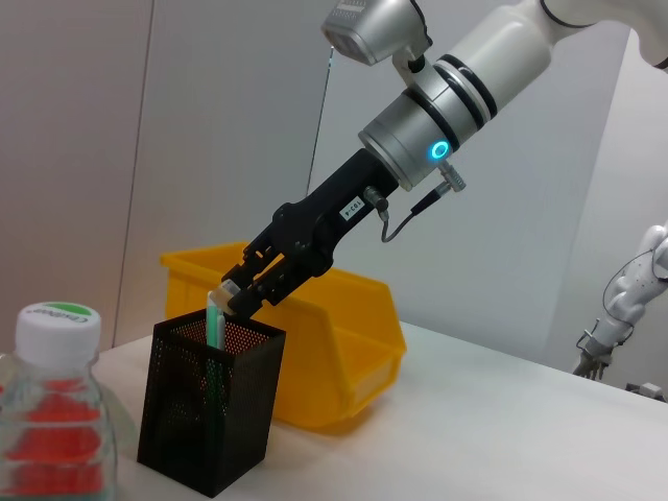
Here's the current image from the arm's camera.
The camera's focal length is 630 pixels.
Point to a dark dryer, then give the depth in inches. There isn't a dark dryer in this view.
